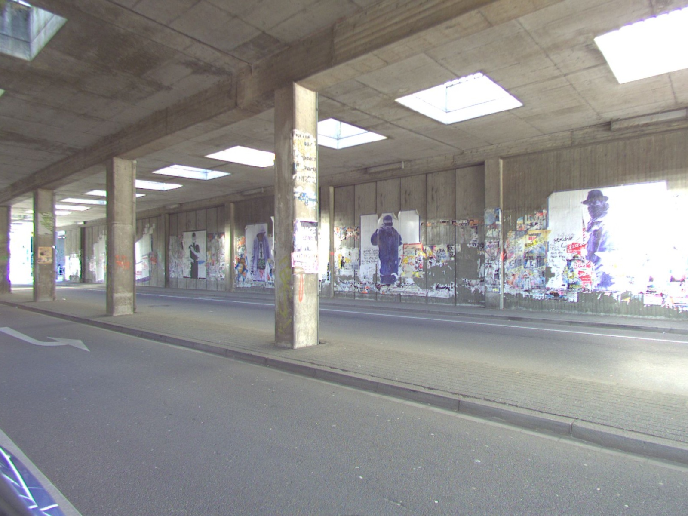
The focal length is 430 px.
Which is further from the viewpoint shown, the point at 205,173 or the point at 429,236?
the point at 205,173

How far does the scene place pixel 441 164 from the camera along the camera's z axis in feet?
46.0

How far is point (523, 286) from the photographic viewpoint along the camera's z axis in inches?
491

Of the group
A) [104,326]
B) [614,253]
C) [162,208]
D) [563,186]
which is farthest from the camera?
[162,208]

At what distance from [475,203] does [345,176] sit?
17.9 feet

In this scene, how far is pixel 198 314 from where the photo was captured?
42.5 ft

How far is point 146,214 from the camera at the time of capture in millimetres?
28403

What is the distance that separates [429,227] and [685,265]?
7.04 m

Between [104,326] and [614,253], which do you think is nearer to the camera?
[104,326]

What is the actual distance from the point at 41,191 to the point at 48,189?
1.13 ft

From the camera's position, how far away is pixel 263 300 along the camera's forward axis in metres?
18.5

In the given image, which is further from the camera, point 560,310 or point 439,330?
point 560,310

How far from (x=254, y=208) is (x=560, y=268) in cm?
1424

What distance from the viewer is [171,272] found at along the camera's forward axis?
26780 mm

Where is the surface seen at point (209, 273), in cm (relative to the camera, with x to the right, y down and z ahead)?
(-743, 84, 2388)

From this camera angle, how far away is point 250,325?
10.3m

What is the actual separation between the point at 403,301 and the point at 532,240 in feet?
16.1

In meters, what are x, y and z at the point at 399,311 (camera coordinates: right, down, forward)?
(1.79, 1.66, 13.81)

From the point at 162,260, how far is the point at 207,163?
46.8ft

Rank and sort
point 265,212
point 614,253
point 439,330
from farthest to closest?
point 265,212
point 614,253
point 439,330

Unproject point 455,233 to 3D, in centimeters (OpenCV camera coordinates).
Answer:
(368, -78, 1400)

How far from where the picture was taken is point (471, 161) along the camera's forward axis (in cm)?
1336

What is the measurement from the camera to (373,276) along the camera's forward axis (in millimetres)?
16274
